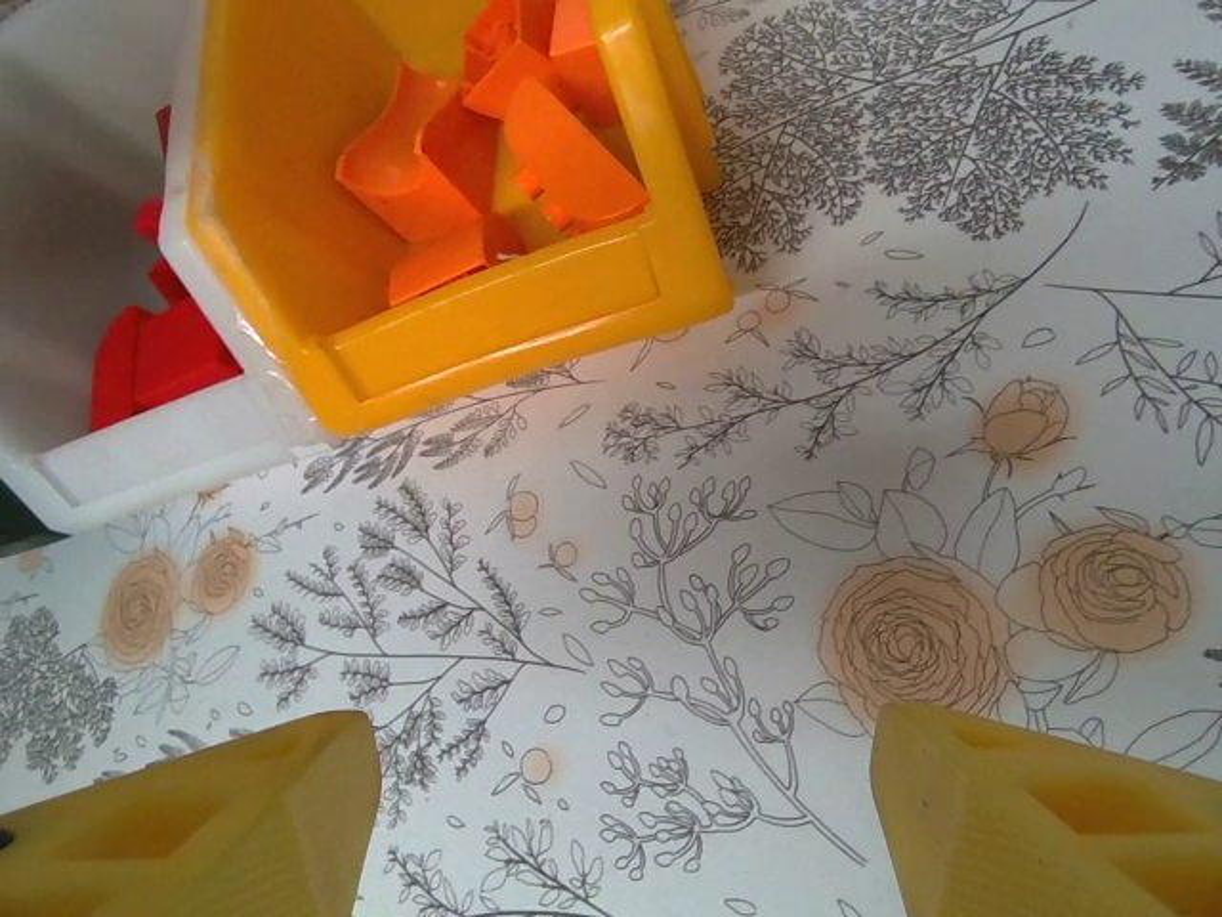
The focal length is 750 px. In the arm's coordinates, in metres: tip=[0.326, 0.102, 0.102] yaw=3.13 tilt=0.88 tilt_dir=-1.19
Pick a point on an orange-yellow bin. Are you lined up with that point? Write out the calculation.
Orange-yellow bin: pixel (294, 71)
Spot straight below the gripper: (787, 735)
Offset right in the image ≈ -0.116 m
Offset up in the image ≈ 0.189 m
Image right, in the arm's axes = (cos(yaw), sin(yaw)) = (cos(3.13), sin(3.13)) = (-1.000, 0.012)
Image up, in the arm's axes = (-sin(yaw), cos(yaw)) = (-0.012, -1.000)
Move = offset right × image right + offset up × image up = -0.116 × (-1.000, 0.012) + 0.189 × (-0.012, -1.000) = (0.114, -0.190) m
Target = tip + move = (0.326, 0.102) + (0.114, -0.190) = (0.440, -0.088) m
Distance to move = √(0.114² + (-0.190)²) = 0.222 m
Lined up (within 0.02 m)? 0.222 ≥ 0.02, so no
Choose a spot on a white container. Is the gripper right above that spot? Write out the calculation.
White container: pixel (86, 65)
Spot straight below the gripper: (787, 735)
Offset right in the image ≈ -0.215 m
Offset up in the image ≈ 0.229 m
Image right, in the arm's axes = (cos(yaw), sin(yaw)) = (cos(3.13), sin(3.13)) = (-1.000, 0.012)
Image up, in the arm's axes = (-sin(yaw), cos(yaw)) = (-0.012, -1.000)
Move = offset right × image right + offset up × image up = -0.215 × (-1.000, 0.012) + 0.229 × (-0.012, -1.000) = (0.212, -0.232) m
Target = tip + move = (0.326, 0.102) + (0.212, -0.232) = (0.538, -0.130) m
Distance to move = √(0.212² + (-0.232)²) = 0.314 m
Lined up (within 0.02 m)? 0.314 ≥ 0.02, so no
